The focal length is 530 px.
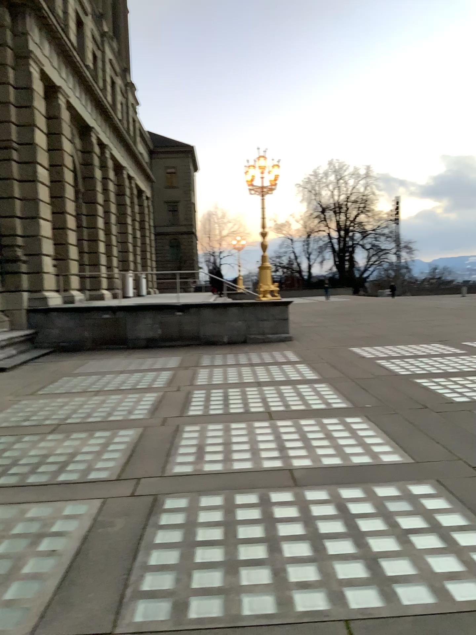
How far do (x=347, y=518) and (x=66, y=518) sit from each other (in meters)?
1.97

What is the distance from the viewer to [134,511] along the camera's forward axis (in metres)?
3.88

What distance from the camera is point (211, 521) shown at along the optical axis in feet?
11.9

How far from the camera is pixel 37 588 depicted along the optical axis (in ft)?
9.57

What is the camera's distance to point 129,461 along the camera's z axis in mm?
4930

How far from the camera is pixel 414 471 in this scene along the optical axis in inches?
173

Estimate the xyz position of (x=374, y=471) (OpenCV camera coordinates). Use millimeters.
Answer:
(1145, 1339, 4418)

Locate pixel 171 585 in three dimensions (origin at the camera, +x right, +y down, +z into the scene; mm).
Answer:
(-361, 1506, 2906)

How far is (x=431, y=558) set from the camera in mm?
3066

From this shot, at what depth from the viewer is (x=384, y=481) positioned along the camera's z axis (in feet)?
13.8

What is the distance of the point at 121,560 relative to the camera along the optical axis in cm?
318

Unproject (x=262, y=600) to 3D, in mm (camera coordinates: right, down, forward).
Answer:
(132, 1481, 2711)

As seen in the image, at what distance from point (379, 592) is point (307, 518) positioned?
2.97 ft

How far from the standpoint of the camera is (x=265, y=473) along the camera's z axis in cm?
450
